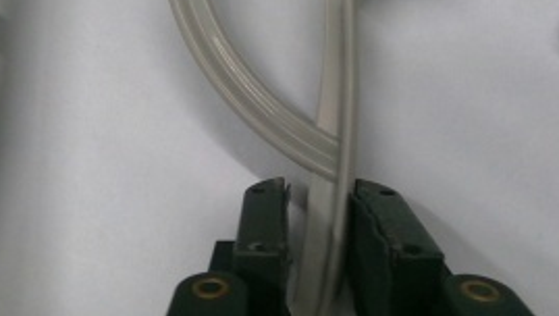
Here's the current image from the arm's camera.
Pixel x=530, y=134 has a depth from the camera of 11.8 cm.
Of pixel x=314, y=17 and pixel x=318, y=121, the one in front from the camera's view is pixel x=318, y=121.
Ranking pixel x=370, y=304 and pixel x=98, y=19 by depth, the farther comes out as pixel x=98, y=19.
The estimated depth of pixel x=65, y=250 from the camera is 11.0 cm.
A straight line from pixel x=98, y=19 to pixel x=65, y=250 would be 6.5 cm long.
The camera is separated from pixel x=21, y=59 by 12.6 cm.
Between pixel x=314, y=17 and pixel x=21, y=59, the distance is 8.2 cm.
